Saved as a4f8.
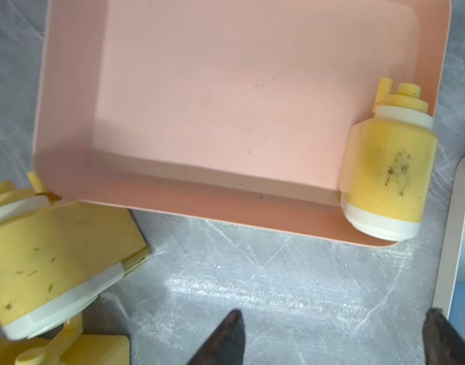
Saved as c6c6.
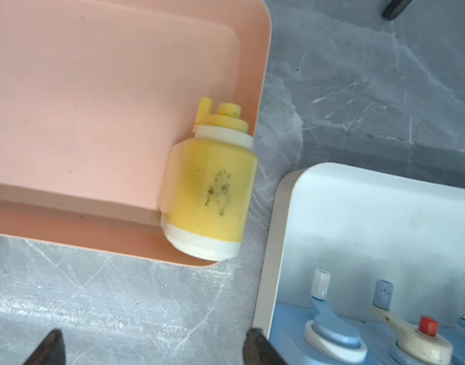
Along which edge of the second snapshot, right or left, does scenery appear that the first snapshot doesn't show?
right
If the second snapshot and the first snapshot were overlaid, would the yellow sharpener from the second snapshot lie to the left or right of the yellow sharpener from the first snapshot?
left
